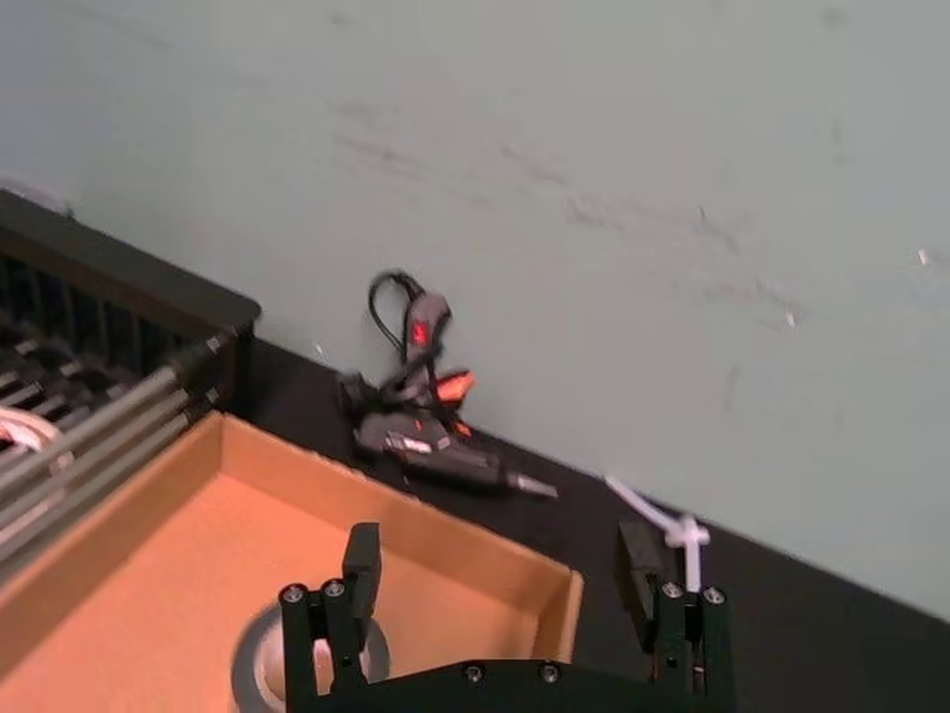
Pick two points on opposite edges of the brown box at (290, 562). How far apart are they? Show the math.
Actual size ≈ 21.3 cm
Edge pixels: (34, 562), (554, 562)
Size in pixels = 554 − 34 = 520 px
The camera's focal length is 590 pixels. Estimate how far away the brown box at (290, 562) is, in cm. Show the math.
Distance from the camera = focal length × actual size ÷ size in pixels = 590 × 21.3 ÷ 520 = 24.2 cm
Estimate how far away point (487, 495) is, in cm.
36.0
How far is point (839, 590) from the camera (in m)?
0.372
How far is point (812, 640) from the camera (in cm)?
33.3
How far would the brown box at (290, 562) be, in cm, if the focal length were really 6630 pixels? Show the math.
Distance from the camera = focal length × actual size ÷ size in pixels = 6630 × 21.3 ÷ 520 = 271.6 cm
